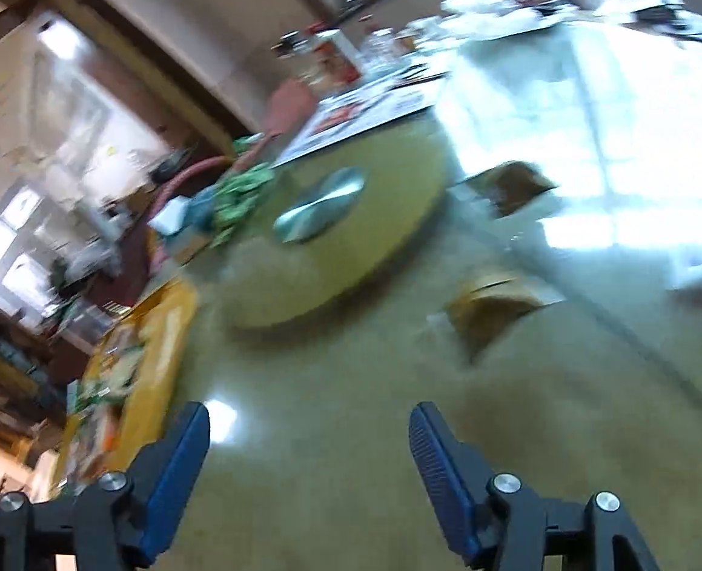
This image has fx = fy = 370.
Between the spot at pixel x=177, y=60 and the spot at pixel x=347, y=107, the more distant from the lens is the spot at pixel x=177, y=60.
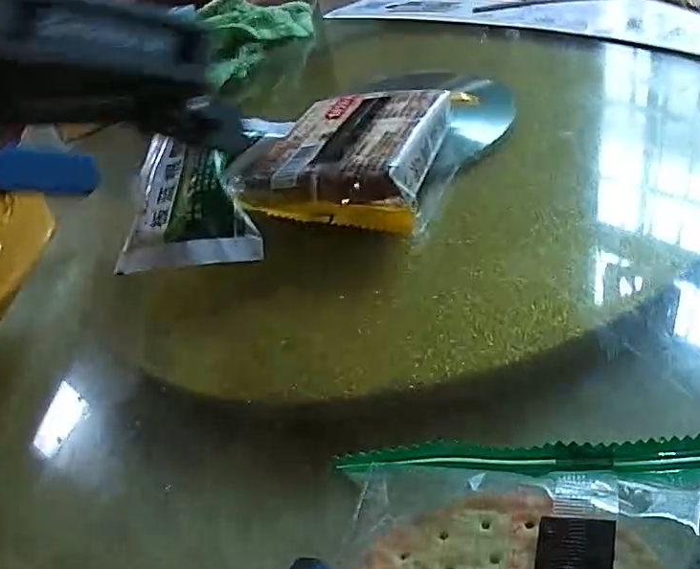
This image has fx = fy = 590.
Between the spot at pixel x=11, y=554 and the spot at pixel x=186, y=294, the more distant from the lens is the spot at pixel x=186, y=294.
